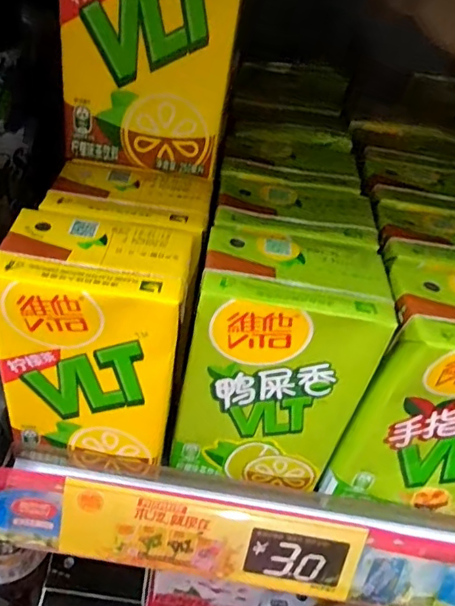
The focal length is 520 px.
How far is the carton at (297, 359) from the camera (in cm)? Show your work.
Opposite edges: (310, 238), (265, 483)
Physical size ≈ 9.9 cm
Size in the image = √((310 − 265)² + (483 − 238)²) = 249 px
Distance from the camera = focal length × physical size ÷ size in the image = 520 × 9.9 ÷ 249 = 20.7 cm
